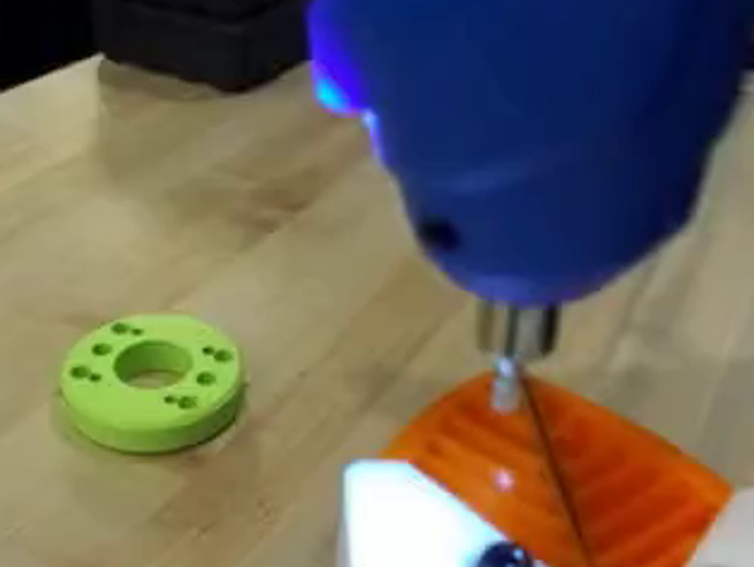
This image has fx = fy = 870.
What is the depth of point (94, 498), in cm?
38.6
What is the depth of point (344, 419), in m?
0.437
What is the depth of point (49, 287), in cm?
51.6
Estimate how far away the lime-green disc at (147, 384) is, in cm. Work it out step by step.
Real size ~ 8.8 cm
Opposite edges: (58, 384), (243, 384)
Size in the image = 243 - 58 = 185 px
Distance = focal length * real size / size in the image = 870 * 8.8 / 185 = 41.4 cm
